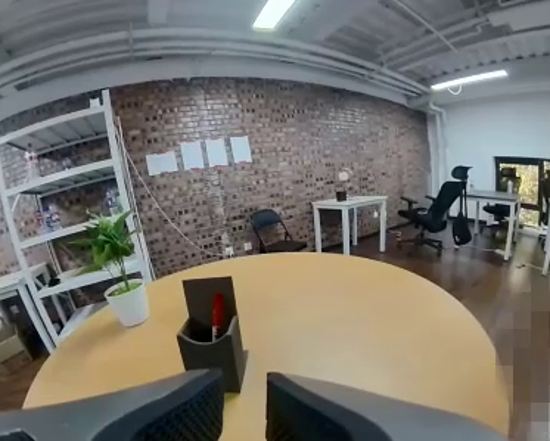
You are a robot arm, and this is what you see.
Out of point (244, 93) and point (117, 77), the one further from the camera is point (244, 93).
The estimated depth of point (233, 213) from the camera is 2.44 metres.
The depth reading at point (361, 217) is 3.38 metres.
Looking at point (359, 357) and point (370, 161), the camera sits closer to point (359, 357).
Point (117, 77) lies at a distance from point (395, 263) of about 3.60 metres.
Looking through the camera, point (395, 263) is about 2.46 metres away.
